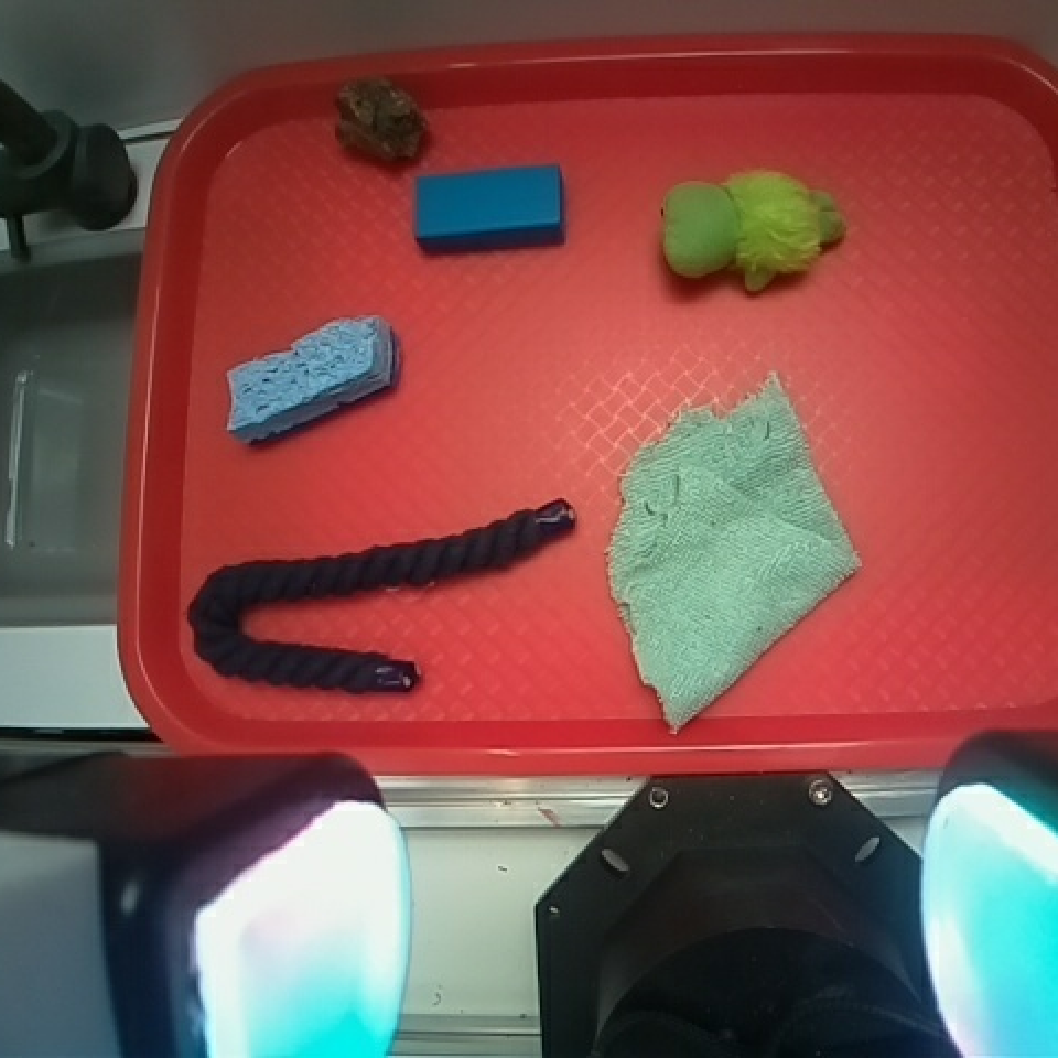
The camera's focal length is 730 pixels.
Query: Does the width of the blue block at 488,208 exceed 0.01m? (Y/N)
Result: Y
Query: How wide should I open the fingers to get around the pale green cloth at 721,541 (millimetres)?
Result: approx. 93mm
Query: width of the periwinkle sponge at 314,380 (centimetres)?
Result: approx. 3.0cm
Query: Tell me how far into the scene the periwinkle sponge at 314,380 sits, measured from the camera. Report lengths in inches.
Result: approx. 11.1in
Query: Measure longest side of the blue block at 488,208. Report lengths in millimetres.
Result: approx. 61mm
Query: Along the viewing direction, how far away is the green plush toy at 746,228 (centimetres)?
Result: approx. 27.3cm
